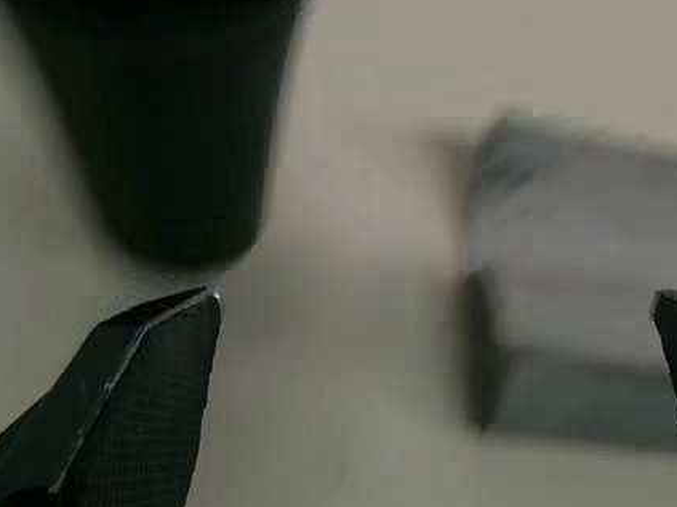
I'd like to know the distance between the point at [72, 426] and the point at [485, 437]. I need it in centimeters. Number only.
15.9
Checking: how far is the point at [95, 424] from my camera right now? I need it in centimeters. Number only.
6.4
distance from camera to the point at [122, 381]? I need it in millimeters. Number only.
70
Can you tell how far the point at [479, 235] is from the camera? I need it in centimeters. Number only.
24.5
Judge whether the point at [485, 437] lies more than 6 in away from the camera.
Yes.
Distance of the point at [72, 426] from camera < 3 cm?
No.
